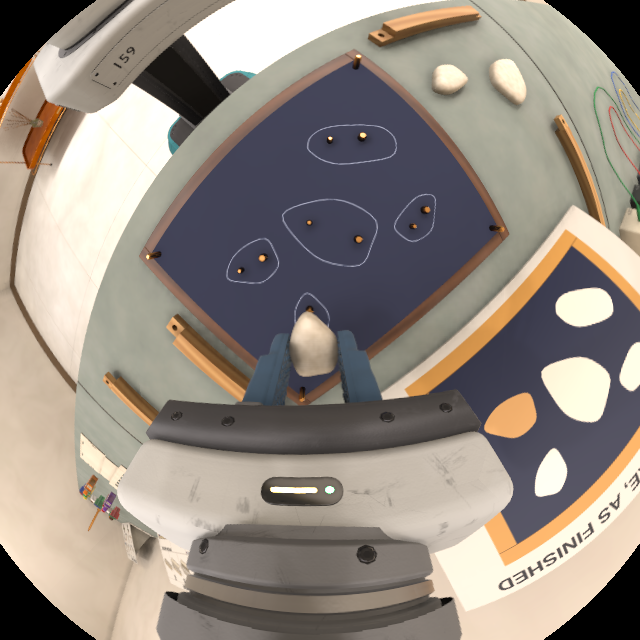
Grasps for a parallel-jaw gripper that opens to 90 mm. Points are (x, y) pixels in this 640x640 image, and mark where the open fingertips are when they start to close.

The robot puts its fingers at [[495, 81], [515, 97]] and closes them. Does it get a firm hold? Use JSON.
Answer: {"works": false, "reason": "too_narrow"}

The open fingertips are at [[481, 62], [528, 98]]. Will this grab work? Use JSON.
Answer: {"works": true}

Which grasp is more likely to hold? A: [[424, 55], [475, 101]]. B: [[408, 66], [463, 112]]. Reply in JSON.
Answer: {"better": "A", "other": "slips"}

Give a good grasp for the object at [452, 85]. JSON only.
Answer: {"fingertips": [[425, 64], [462, 99]]}

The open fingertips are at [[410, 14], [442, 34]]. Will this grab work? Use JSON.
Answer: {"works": true}

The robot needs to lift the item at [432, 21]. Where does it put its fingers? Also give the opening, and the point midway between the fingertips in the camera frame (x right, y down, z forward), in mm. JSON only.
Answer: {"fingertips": [[409, 11], [454, 35]], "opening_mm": 59, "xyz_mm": [132, -348, 83]}

